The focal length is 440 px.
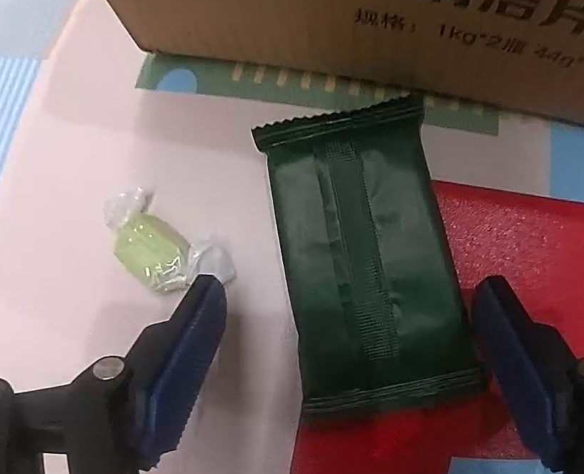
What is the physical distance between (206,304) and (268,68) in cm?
8.7

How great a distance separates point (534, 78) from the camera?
0.105 meters

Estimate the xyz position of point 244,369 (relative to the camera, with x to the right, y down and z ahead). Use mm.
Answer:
(-15, 41, 133)

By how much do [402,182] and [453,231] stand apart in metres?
0.023

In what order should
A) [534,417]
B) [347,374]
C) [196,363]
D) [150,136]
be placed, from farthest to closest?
[150,136] → [347,374] → [196,363] → [534,417]

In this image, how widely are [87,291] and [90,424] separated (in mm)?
89

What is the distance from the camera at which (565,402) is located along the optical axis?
66 millimetres

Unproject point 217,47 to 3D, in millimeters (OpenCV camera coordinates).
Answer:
(-26, -61, 135)

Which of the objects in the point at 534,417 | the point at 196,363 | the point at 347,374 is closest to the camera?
the point at 534,417

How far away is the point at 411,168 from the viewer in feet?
0.410

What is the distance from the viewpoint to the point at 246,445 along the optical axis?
129mm

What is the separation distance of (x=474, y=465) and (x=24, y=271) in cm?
17.3

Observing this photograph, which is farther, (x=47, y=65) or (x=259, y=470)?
(x=47, y=65)

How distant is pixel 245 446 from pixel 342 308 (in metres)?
0.056

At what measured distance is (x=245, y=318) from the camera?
13.6 cm

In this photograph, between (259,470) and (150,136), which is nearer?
(259,470)

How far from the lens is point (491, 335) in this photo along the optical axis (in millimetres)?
100

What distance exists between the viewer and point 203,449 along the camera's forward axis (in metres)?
0.131

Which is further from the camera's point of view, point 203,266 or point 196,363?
point 203,266

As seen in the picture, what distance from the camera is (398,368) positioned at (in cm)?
11.9

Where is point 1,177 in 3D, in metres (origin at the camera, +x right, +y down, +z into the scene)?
(-0.129, -0.020, 0.163)

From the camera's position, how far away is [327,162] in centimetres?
12.9

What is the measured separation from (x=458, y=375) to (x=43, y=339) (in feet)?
0.473
